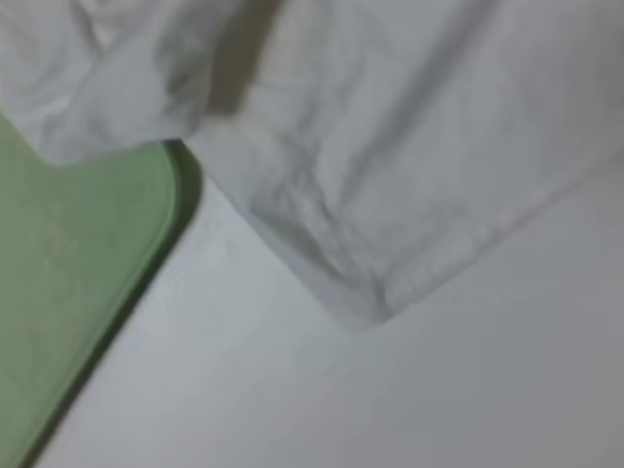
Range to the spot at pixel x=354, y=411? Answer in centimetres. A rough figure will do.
around 38 centimetres
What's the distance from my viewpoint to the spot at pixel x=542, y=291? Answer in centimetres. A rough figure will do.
around 36 centimetres
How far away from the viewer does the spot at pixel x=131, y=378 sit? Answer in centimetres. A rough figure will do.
around 39 centimetres
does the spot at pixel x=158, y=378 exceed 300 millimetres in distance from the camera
yep
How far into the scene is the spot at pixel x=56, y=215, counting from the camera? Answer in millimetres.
around 385 millimetres
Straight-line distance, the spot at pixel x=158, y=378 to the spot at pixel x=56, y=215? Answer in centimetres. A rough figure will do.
around 8 centimetres
